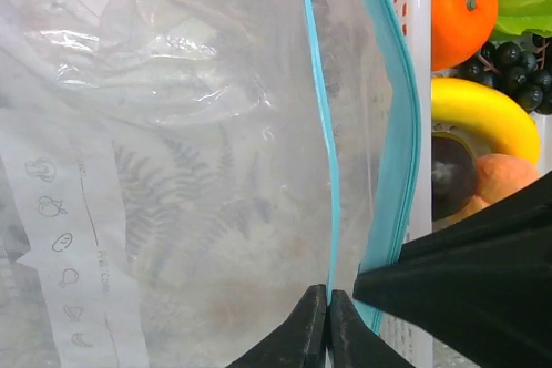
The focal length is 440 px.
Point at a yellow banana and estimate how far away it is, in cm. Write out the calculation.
Pixel: (469, 105)
Edges: (477, 134), (500, 92)
Size in pixels = sqrt((500 - 477)**2 + (134 - 92)**2) = 48 px
Actual size ~ 3.3 cm
Distance from the camera = focal length * actual size / size in pixels = 440 * 3.3 / 48 = 30.2 cm
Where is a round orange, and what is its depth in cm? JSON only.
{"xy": [464, 0], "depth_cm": 26.7}
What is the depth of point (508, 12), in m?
0.301
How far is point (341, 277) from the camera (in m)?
0.334
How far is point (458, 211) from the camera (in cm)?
30.4
